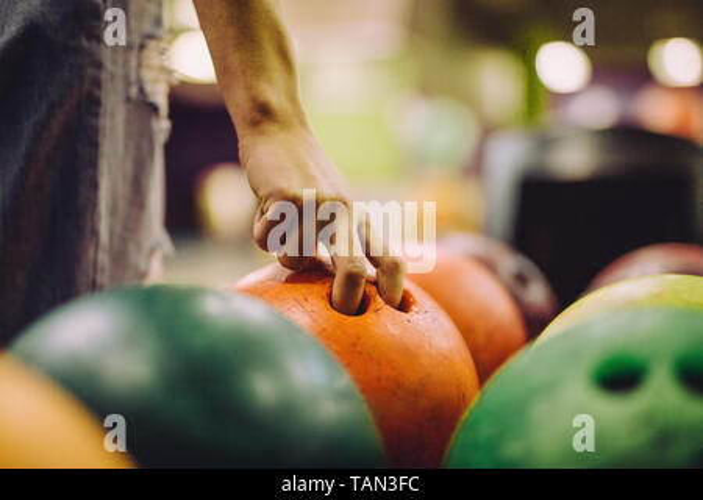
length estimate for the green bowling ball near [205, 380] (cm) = 21.2
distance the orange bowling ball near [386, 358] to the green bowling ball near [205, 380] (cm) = 23.1
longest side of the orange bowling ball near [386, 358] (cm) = 18.2
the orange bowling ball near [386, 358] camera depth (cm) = 91.0
